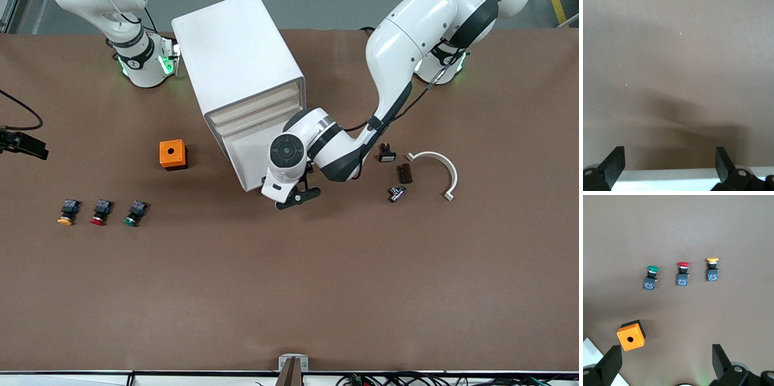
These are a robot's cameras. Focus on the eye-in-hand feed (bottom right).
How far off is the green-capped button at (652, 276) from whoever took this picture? 0.521 m.
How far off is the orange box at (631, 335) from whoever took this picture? 0.526 m.
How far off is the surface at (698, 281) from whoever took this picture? 0.560 m.
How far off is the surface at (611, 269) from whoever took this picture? 0.529 m.
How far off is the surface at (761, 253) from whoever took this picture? 0.550 m.
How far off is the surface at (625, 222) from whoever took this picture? 0.494 m.
